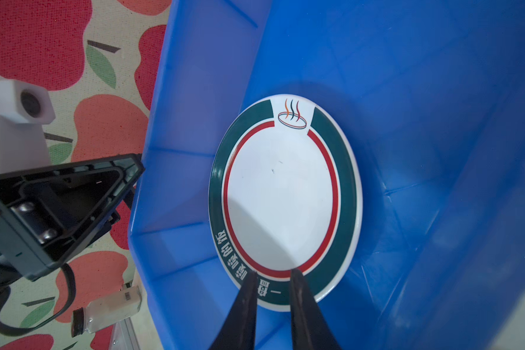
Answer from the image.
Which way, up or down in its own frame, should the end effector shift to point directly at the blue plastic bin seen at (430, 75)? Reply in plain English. In gripper coordinates, the vertical direction toward the blue plastic bin seen at (430, 75) is up.
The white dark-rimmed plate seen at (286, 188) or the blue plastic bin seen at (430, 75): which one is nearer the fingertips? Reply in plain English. Between the white dark-rimmed plate and the blue plastic bin, the closer to the fingers is the white dark-rimmed plate.
